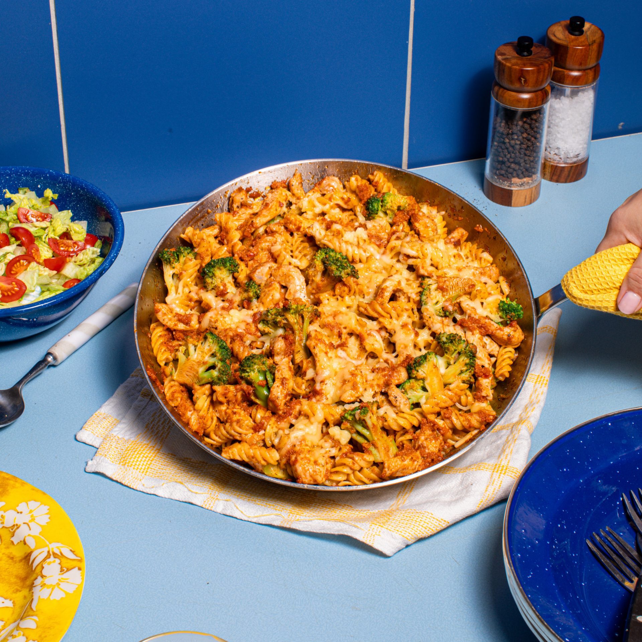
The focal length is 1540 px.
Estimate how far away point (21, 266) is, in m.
1.395
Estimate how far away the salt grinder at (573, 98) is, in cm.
151.3
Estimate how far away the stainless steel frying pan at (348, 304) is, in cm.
137.5
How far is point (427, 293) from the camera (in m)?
1.343
